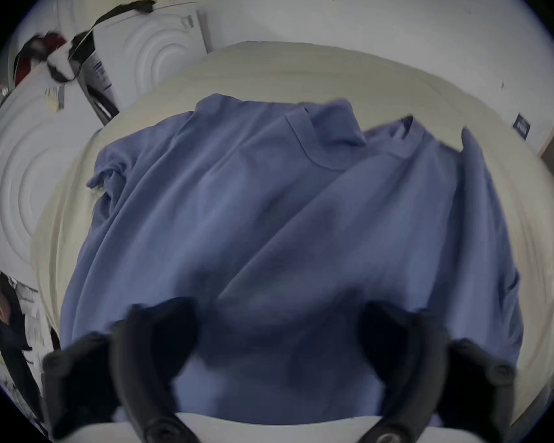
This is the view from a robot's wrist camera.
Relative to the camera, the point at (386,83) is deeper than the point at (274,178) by 0.124 m.
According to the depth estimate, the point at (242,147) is 0.145 m from the camera.
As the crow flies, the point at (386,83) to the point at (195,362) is 0.511 m.
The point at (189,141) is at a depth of 0.158 m.
